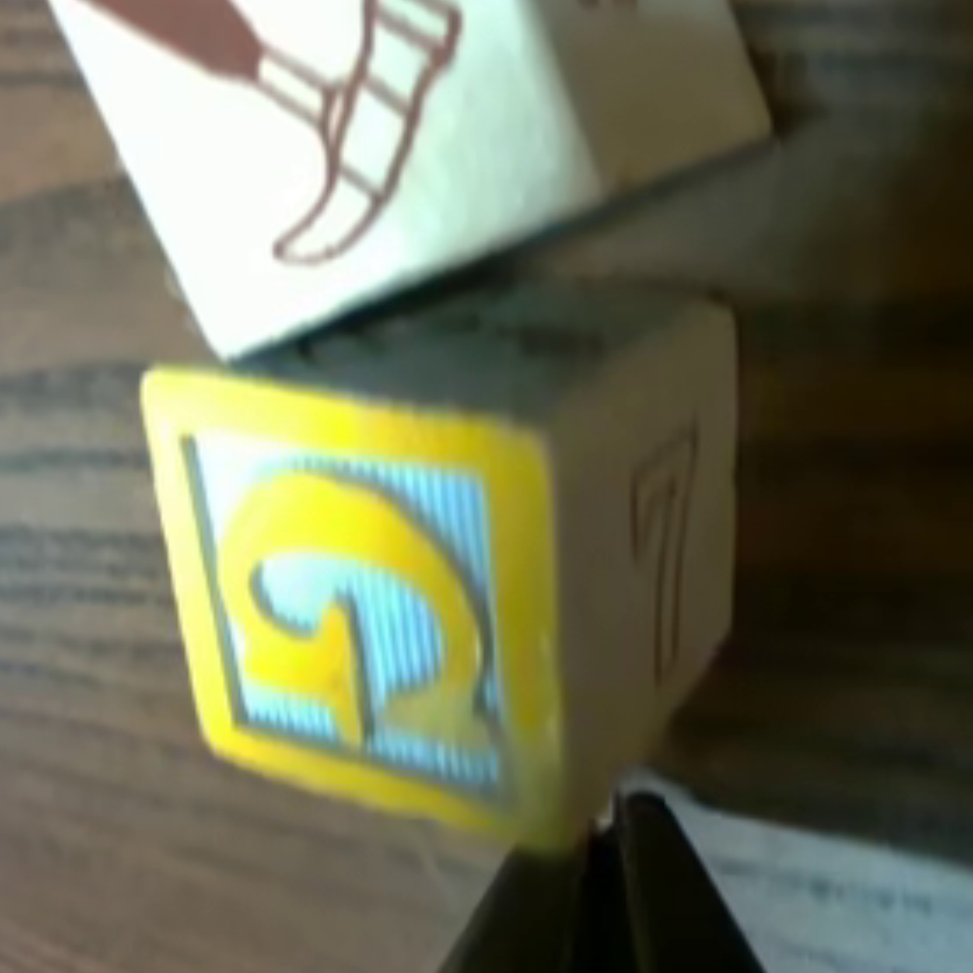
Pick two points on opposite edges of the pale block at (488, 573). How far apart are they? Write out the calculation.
Physical span ≈ 4.1 cm
Edge pixels: (184, 620), (734, 536)
Span in pixels = sqrt((734 - 184)^2 + (620 - 536)^2) = 556 px
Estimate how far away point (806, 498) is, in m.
0.088
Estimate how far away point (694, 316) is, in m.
0.081
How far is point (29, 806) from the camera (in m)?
0.153
